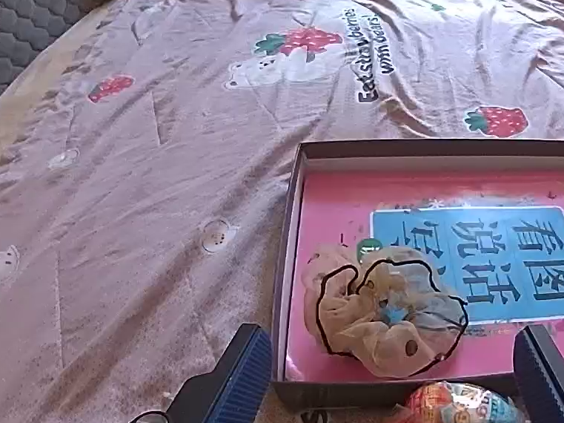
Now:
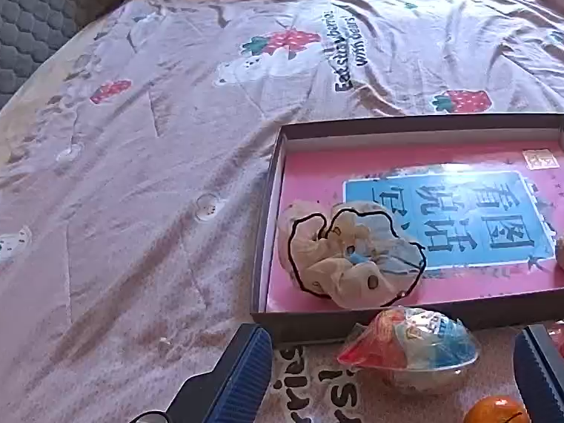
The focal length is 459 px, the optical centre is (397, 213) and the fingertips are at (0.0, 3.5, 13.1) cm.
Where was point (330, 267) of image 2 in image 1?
[363, 332]
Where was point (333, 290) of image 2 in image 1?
[366, 358]
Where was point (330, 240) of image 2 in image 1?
[362, 295]
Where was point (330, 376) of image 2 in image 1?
out of view
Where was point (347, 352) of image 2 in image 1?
out of view
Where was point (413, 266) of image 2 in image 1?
[453, 322]
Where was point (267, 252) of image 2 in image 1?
[285, 297]
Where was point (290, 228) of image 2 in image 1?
[319, 285]
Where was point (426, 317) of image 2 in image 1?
[475, 398]
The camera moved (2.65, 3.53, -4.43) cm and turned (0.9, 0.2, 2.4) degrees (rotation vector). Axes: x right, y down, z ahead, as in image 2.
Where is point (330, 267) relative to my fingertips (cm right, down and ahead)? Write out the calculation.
In image 1: (363, 332)
Lens distortion: small
With the camera's turn undone = (363, 332) rotated by (-0.9, -0.2, -2.4) degrees = (366, 341)
Shift in y = 341 - 267 = 74 px
Pixels from centre = 341 - 213 = 128 px
Depth = (focal length × move down - pixels from centre × move ahead) / shift = (459 × 3.53 - 128 × (-4.43)) / 74 = (1620.27 - (-567.04)) / 74 = 2187.31 / 74 = 29.6 cm
Right of the camera = (x - centre x) × depth / focal length = (330 - 397) × 29.6 / 459 = -4.3 cm
Down from the camera = (y - centre y) × depth / focal length = (267 - 213) × 29.6 / 459 = 3.5 cm
From the fingertips = (right, down, depth) - fingertips = (-4.3, 3.5, 29.6) - (0.0, 3.5, 13.1) = (-4.3, 0.0, 16.5) cm
Between the fingers? no
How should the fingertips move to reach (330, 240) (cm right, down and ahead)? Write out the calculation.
In image 1: (362, 295)
Lens distortion: small
With the camera's turn undone = (362, 295) rotated by (-0.9, -0.2, -2.4) degrees = (364, 304)
Shift in y = 304 - 240 = 64 px
Pixels from centre = 304 - 213 = 91 px
Depth = (focal length × move down - pixels from centre × move ahead) / shift = (459 × 3.53 - 91 × (-4.43)) / 64 = (1620.27 - (-403.13)) / 64 = 2023.4 / 64 = 31.6 cm
Right of the camera = (x - centre x) × depth / focal length = (330 - 397) × 31.6 / 459 = -4.6 cm
Down from the camera = (y - centre y) × depth / focal length = (240 - 213) × 31.6 / 459 = 1.9 cm
From the fingertips = (right, down, depth) - fingertips = (-4.6, 1.9, 31.6) - (0.0, 3.5, 13.1) = (-4.6, -1.6, 18.5) cm
Between the fingers? no
